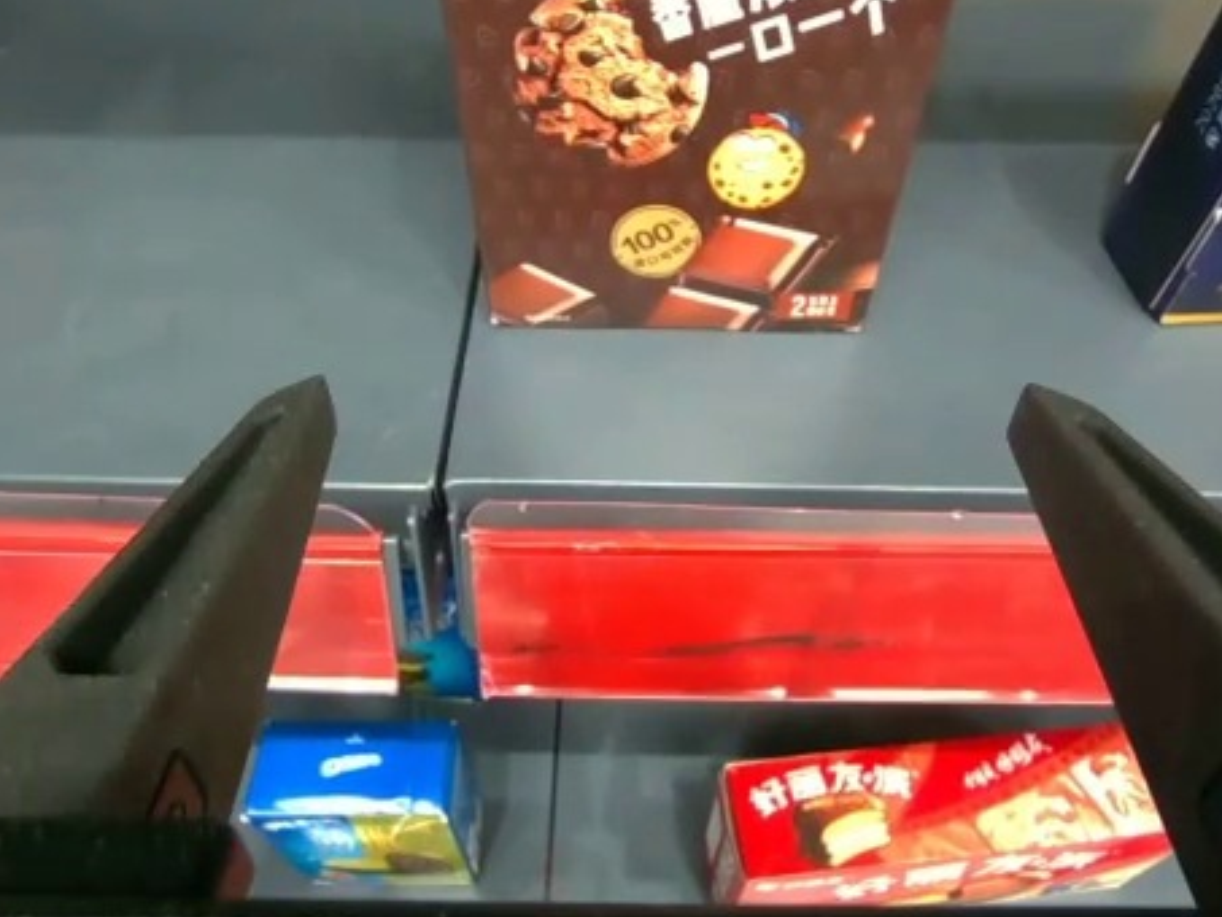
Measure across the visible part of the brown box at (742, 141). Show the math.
Real size ≈ 9.2 cm
Opposite edges: (468, 141), (913, 141)
Size in pixels = 913 − 468 = 445 px
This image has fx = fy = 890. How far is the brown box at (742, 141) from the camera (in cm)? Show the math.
Depth = focal length × real size ÷ size in pixels = 890 × 9.2 ÷ 445 = 18.4 cm
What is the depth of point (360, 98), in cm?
28.0
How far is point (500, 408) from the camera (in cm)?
20.1
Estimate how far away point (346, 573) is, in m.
0.19
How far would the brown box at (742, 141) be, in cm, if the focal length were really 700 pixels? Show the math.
Depth = focal length × real size ÷ size in pixels = 700 × 9.2 ÷ 445 = 14.5 cm
